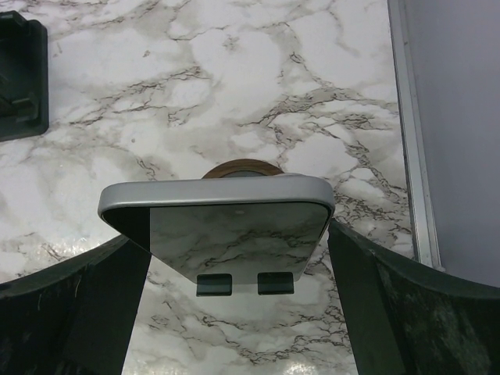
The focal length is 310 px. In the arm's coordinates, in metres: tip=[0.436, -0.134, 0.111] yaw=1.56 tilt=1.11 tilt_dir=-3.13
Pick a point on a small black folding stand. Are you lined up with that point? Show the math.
Small black folding stand: at (23, 38)
Going straight down, the gripper lands at: (239, 229)
Offset right in the picture ≈ -0.207 m
Offset up in the picture ≈ 0.187 m
Picture right, in the arm's axes = (cos(yaw), sin(yaw)) = (cos(1.56), sin(1.56)) = (0.011, 1.000)
Picture up, in the arm's axes = (-sin(yaw), cos(yaw)) = (-1.000, 0.011)
Move = offset right * picture right + offset up * picture up = -0.207 * (0.011, 1.000) + 0.187 * (-1.000, 0.011) = (-0.189, -0.205) m
Goal = tip + move = (0.436, -0.134) + (-0.189, -0.205) = (0.247, -0.339) m
Distance to move = sqrt((-0.189)^2 + (-0.205)^2) = 0.279 m
Lined up (within 0.02 m)? 0.279 >= 0.02, so no
